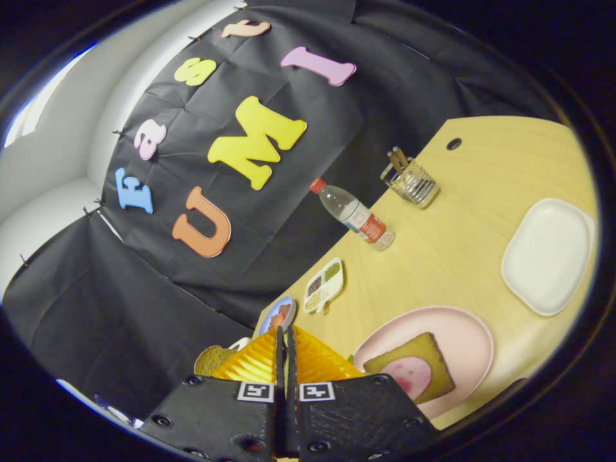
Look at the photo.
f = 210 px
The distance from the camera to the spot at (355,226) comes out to 433 mm.
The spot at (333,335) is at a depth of 382 mm.
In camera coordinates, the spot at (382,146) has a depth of 706 mm.
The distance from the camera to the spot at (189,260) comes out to 888 mm.
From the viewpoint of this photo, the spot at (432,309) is 213 mm away.
